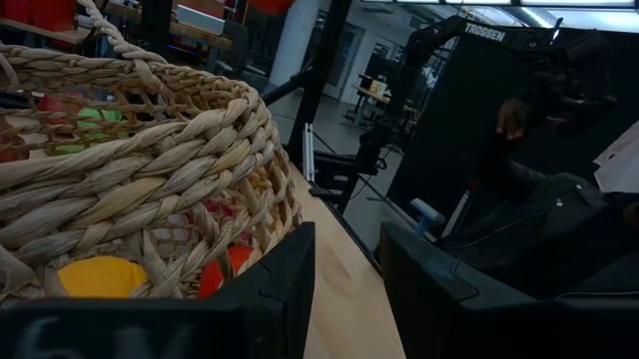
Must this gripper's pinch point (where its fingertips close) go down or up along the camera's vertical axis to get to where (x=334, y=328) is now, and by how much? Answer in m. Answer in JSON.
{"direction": "down", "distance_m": 0.150}

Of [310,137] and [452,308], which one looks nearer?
[452,308]

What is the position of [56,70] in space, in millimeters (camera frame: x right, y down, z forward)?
(-214, -90, 257)

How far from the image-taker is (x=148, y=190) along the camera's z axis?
110 millimetres

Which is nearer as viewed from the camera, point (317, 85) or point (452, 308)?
point (452, 308)

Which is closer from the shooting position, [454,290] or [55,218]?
[454,290]

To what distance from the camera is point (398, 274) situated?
0.087m

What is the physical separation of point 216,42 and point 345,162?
1775 millimetres

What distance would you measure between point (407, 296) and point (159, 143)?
0.098m

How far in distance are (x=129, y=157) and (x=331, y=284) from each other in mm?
373

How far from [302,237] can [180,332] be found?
57mm

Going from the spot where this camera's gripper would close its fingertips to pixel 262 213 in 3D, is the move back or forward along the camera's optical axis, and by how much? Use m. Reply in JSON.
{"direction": "forward", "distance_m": 0.040}

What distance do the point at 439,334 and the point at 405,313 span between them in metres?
0.017

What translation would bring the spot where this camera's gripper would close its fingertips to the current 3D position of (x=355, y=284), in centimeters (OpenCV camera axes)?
(3.8, 12.8, 35.1)

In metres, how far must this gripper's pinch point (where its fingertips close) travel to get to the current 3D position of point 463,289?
0.050

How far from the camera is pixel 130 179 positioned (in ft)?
0.361

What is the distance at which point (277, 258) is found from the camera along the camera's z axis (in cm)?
7.5

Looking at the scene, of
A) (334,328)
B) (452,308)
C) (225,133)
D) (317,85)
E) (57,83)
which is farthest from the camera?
(317,85)

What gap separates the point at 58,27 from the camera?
73.25 inches

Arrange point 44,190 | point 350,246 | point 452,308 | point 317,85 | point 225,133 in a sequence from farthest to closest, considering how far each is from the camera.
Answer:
1. point 317,85
2. point 350,246
3. point 225,133
4. point 44,190
5. point 452,308

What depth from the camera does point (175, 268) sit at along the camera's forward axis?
0.378ft

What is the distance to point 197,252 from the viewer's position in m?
0.122

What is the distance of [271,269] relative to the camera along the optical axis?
0.229 ft

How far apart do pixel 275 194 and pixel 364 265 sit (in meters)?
0.379

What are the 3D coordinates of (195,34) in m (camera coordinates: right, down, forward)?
(-0.846, -0.983, 2.136)

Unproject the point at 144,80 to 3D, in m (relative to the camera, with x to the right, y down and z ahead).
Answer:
(-0.150, -0.086, 0.269)

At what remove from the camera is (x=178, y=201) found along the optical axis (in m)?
0.118
